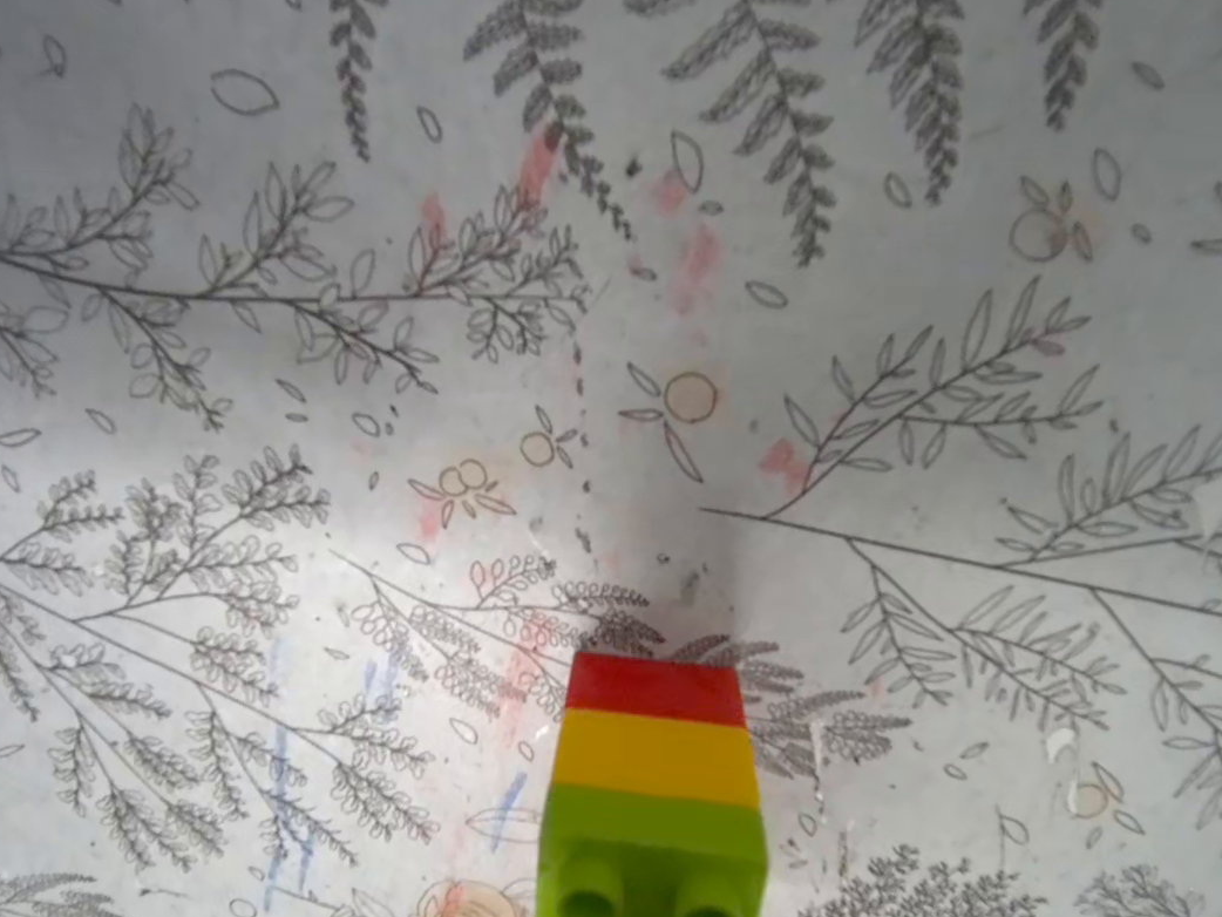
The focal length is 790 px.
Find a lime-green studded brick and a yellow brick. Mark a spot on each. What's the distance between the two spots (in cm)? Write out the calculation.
Lime-green studded brick: pixel (650, 868), depth ≈ 10.7 cm
Yellow brick: pixel (650, 755), depth ≈ 12.4 cm
Gap in the image plane ≈ 1.1 cm
Depth gap = 12.4 − 10.7 = 1.7 cm
Straight-line distance = √(gap in the image plane² + depth gap²) = √(1.1² + 1.7²) = 2.0 cm
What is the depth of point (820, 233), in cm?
12.2
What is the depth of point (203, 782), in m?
0.17
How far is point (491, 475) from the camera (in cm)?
14.1
